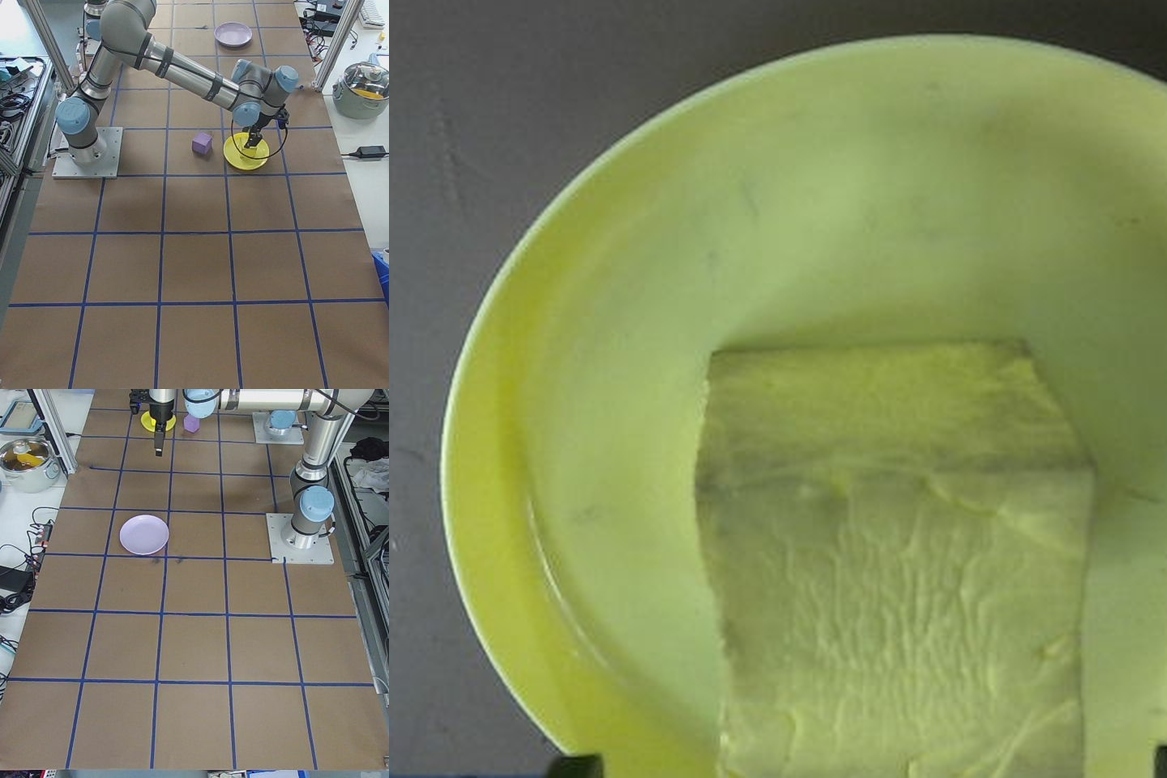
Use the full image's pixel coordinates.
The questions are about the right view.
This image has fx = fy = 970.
[request] Compare the depth of the block at (891, 567) and the surface at (1108, 252); which is closer to the camera?
[reply] The block at (891, 567) is nearer the lens.
[request] Compare the depth of the surface at (827, 654) and the surface at (497, 654); which is closer to the camera?
[reply] The surface at (827, 654) is nearer the lens.
[request] Compare the depth of the surface at (553, 55) and the surface at (800, 707); which is closer to the camera?
[reply] The surface at (800, 707) is nearer the lens.
